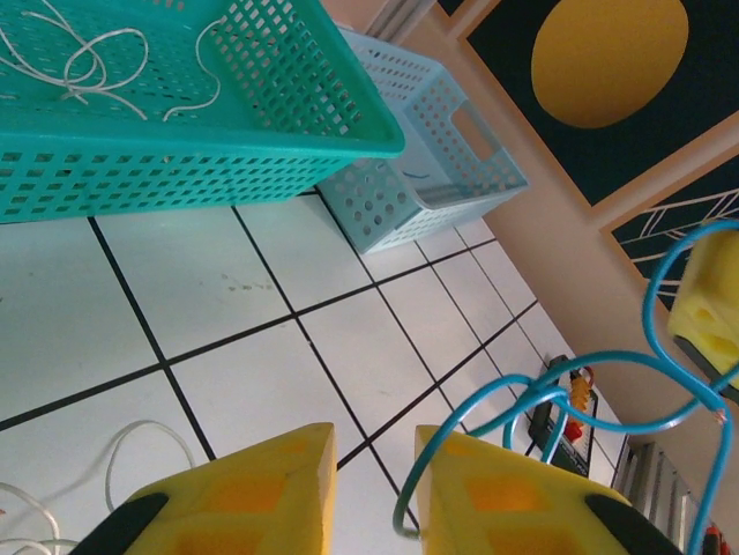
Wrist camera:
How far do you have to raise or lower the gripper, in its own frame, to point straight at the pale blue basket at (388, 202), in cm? 3.6 centimetres down
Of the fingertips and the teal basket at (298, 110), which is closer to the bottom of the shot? the fingertips
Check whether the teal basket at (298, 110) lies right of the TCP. no
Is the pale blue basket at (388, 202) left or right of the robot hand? right
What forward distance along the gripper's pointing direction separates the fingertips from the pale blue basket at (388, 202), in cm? 29.1 centimetres
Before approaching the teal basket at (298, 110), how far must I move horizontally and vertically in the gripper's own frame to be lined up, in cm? 6.1 centimetres left and 3.0 centimetres up
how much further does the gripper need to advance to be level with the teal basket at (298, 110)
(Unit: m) 0.333 metres
